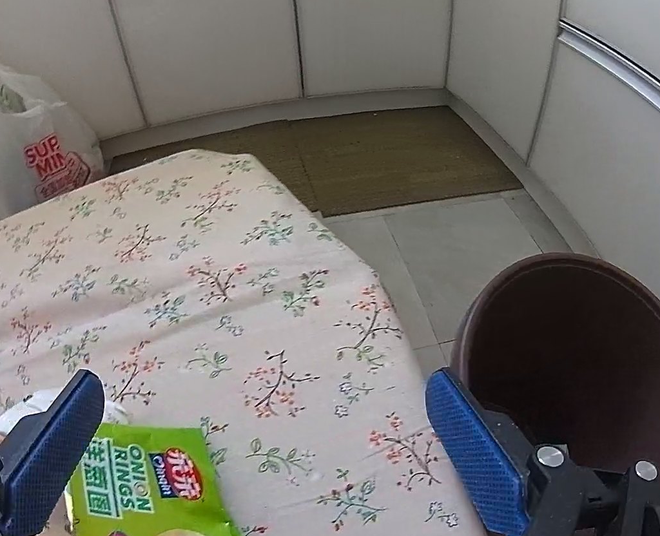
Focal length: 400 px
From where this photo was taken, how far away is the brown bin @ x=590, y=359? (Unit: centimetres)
About 36.8cm from the camera.
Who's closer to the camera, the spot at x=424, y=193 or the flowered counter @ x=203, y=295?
The nearer one is the flowered counter @ x=203, y=295.
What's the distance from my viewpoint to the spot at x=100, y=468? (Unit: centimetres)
The spot at x=100, y=468 sits about 16.8cm away.
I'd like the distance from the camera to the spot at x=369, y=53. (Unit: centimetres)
The spot at x=369, y=53 sits about 88.8cm away.
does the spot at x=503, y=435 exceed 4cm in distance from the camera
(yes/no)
Yes.
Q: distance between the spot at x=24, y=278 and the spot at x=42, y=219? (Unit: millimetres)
Best guess: 101mm.
